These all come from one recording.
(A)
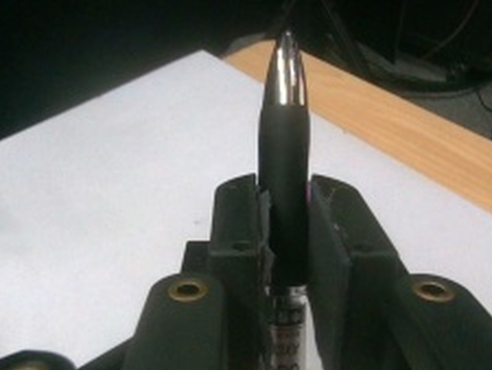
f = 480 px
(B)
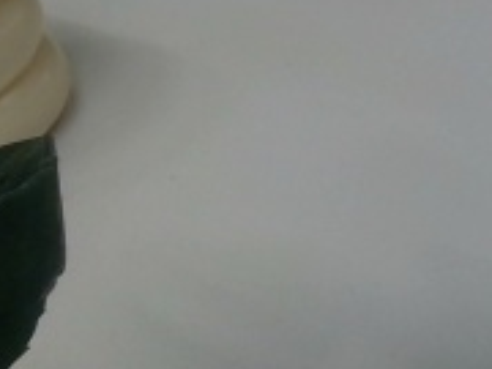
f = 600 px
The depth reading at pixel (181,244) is 221 mm.
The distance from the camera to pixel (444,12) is 289 mm.
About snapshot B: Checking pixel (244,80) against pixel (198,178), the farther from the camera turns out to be pixel (244,80).
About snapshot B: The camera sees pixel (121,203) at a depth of 241 mm.
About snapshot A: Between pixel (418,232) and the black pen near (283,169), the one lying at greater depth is pixel (418,232).
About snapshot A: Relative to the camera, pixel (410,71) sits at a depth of 1559 mm.
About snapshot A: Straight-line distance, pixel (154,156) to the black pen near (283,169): 305 mm.
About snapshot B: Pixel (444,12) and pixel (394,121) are 87 mm apart.
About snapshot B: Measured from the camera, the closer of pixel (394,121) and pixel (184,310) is pixel (184,310).
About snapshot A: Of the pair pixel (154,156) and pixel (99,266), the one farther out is pixel (154,156).
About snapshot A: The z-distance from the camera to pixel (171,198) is 349 mm.
